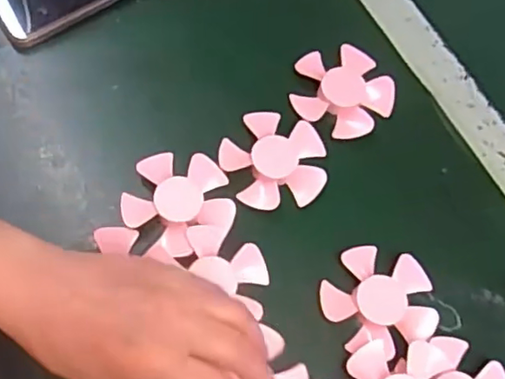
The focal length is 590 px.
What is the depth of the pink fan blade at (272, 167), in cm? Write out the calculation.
Edge pixels: (218, 156), (325, 156)
Physical span: about 7.4 cm
Apparent span = 325 - 218 = 107 px
Distance from the camera = focal length * physical span / apparent span = 590 * 7.4 / 107 = 40.8 cm
